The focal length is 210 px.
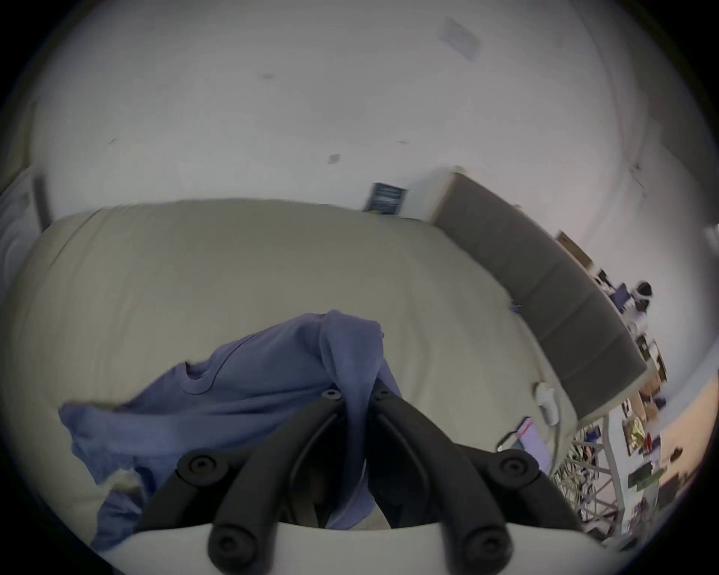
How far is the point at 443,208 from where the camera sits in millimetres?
942

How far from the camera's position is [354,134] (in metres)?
0.70

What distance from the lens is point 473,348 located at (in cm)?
45.6

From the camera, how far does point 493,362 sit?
44.0 cm

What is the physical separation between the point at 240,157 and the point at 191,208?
26.1cm

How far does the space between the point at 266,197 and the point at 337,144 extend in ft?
1.17

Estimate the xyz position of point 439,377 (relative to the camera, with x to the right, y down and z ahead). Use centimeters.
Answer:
(15.6, 17.4, 37.4)

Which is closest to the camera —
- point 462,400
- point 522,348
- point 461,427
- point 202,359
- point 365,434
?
point 365,434

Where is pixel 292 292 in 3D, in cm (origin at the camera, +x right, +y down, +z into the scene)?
(-13.6, 0.9, 41.5)

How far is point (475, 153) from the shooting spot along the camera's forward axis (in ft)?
2.95

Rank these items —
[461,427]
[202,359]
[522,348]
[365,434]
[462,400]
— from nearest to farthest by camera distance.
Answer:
[365,434], [202,359], [461,427], [462,400], [522,348]

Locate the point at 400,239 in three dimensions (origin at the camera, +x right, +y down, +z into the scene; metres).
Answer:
(0.145, -0.176, 0.746)

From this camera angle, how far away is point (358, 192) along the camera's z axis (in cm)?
90.0

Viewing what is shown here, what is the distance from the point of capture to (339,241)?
2.020 feet

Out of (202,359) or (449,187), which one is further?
(449,187)

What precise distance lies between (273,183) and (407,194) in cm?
63.6

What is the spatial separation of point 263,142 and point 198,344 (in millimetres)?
716

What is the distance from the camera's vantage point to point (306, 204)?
0.76 meters

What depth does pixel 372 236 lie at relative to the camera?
70.8cm

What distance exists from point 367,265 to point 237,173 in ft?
2.02

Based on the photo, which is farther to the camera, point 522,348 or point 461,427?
point 522,348

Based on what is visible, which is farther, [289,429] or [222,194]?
[222,194]

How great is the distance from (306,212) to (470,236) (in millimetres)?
667
